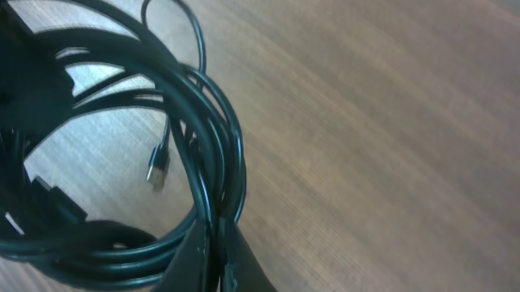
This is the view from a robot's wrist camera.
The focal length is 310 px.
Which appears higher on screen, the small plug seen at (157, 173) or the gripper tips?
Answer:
the small plug seen at (157, 173)
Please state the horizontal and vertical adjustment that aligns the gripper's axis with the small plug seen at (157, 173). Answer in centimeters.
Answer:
5.1 centimetres to the left / 7.8 centimetres down
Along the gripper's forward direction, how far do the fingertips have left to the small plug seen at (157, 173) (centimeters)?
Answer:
14.8 centimetres
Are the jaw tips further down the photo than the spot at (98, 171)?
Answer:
yes
